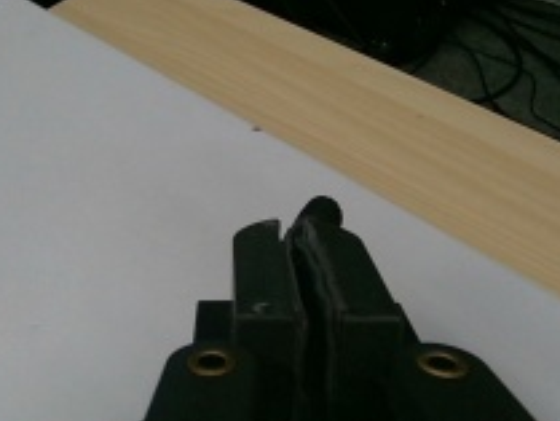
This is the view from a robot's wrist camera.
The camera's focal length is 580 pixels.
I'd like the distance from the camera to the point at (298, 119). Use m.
0.303 m.
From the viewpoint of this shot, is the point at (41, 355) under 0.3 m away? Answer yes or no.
Yes.
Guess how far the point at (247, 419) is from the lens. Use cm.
6.1 cm.
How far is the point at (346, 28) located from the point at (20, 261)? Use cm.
119.8 cm.
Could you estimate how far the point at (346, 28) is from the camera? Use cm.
131.4 cm.
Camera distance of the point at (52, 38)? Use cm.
31.5 cm.
